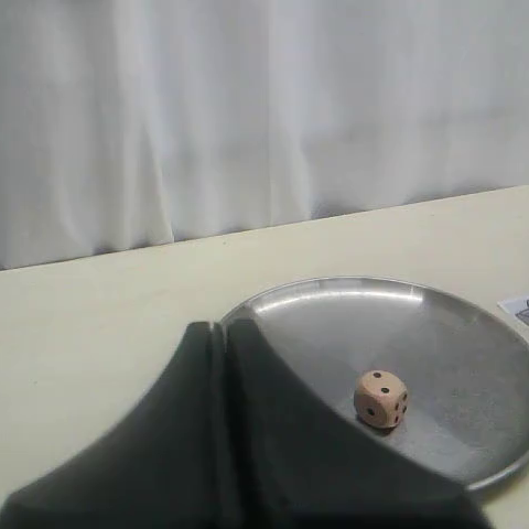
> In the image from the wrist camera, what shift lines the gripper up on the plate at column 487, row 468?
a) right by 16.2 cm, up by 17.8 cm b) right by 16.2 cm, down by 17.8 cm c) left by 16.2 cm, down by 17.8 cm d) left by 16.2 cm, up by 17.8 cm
b)
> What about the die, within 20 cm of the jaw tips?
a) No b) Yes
a)
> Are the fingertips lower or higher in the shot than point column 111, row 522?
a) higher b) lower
a)
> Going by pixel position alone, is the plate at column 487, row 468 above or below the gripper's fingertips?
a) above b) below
b)
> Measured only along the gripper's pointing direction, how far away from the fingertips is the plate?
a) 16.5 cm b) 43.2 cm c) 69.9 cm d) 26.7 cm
a)
